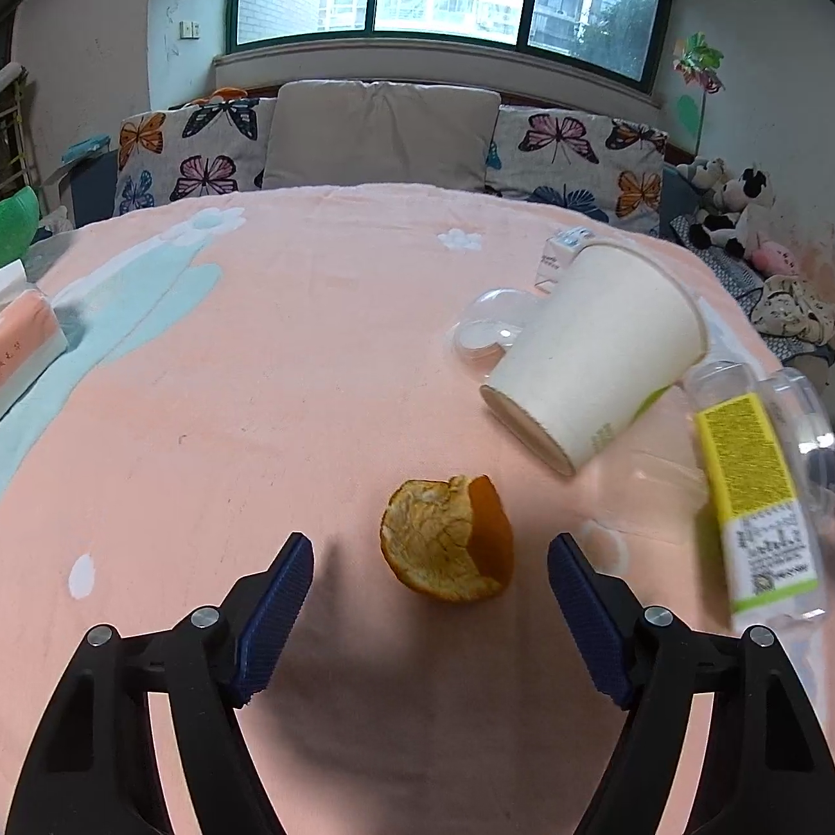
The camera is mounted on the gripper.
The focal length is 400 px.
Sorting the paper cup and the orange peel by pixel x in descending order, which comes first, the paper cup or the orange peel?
the paper cup
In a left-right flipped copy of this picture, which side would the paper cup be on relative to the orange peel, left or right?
left
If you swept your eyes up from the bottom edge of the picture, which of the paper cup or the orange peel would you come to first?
the orange peel
